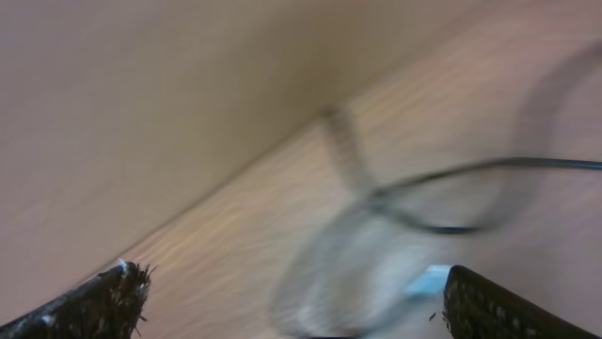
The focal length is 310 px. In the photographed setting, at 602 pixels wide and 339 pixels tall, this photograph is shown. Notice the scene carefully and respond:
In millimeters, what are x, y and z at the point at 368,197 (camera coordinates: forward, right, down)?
(248, 57, 24)

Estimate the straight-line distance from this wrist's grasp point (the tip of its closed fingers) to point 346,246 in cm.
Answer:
15.3

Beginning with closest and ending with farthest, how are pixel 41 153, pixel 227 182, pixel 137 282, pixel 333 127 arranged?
1. pixel 137 282
2. pixel 41 153
3. pixel 333 127
4. pixel 227 182

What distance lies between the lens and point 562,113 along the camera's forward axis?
0.216 m

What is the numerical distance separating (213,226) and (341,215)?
0.417 feet

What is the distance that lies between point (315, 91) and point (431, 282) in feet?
0.568

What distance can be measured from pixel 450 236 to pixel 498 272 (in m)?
0.035

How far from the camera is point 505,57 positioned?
245mm

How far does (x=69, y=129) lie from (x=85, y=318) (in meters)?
0.167

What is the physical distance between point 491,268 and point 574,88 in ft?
0.473

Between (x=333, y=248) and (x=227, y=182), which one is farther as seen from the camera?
(x=227, y=182)

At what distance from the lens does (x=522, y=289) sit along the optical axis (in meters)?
0.191

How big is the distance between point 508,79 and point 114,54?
27.6cm

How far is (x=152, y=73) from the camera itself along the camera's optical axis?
18.6cm

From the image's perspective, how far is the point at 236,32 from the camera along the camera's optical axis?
0.189 m

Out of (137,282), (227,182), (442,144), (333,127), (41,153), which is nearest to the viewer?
(137,282)

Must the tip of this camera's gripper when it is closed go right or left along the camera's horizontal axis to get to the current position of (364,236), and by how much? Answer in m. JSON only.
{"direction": "right", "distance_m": 0.052}

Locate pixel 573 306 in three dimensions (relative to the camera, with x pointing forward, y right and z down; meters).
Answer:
(0.180, 0.163, 0.082)

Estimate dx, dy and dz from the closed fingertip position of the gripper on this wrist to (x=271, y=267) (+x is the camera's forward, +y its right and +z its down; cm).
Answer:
(16.3, -2.3, 4.9)

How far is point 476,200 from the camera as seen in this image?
0.218 m

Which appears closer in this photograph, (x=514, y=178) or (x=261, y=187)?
(x=514, y=178)

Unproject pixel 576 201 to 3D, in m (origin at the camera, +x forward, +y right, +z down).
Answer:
(0.196, 0.180, 0.022)

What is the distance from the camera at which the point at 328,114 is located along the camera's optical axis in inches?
11.35

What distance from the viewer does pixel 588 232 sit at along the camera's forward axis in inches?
7.41

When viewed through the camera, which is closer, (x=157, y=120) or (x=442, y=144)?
(x=157, y=120)

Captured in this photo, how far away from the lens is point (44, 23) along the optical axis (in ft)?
0.468

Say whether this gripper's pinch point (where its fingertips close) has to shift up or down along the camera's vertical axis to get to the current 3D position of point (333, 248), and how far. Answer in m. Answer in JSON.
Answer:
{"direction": "down", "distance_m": 0.029}
